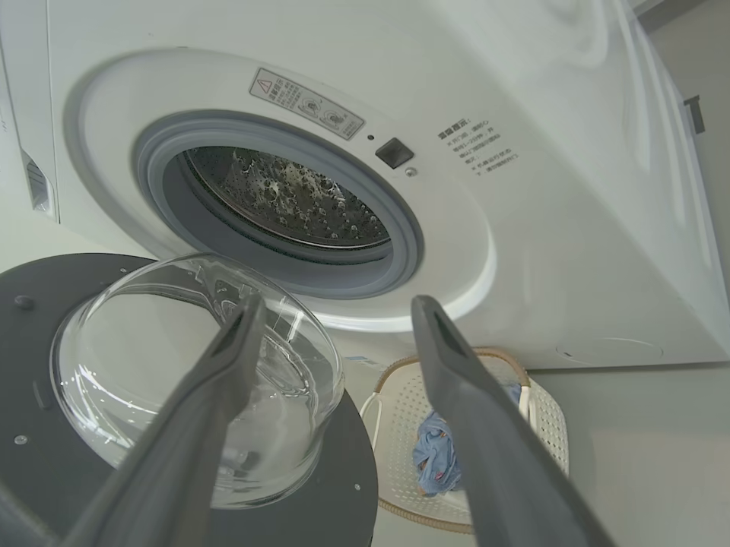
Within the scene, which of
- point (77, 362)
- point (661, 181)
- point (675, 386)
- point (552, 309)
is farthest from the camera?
point (675, 386)

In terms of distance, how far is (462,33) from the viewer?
0.618 ft

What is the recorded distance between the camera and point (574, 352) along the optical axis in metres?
0.474

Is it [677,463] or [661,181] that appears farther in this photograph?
[677,463]

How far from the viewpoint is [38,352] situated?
0.253 m

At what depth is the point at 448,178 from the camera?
0.915 feet

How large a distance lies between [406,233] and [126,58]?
10.17 inches

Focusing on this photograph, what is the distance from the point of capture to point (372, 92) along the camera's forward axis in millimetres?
223

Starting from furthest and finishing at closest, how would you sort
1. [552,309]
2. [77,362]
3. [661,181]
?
1. [552,309]
2. [661,181]
3. [77,362]

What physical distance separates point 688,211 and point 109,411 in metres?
0.522

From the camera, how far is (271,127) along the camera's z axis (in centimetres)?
28.7

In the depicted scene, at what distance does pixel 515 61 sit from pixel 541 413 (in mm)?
404

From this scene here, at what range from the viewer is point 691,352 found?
0.406 metres

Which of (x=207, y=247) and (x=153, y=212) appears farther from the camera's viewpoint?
(x=207, y=247)

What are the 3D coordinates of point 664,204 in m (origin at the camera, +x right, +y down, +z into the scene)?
(0.239, -0.055, 0.324)

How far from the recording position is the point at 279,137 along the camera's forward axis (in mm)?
291

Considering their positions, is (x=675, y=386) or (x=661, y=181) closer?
(x=661, y=181)

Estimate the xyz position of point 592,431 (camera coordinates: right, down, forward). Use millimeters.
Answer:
(301, 210, 508)

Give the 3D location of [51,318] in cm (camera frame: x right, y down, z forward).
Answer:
(-25.9, 3.6, 27.4)

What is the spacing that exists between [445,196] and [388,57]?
12.6 centimetres

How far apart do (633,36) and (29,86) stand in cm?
54.4

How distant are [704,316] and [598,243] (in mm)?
153

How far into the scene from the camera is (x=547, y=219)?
0.281 meters
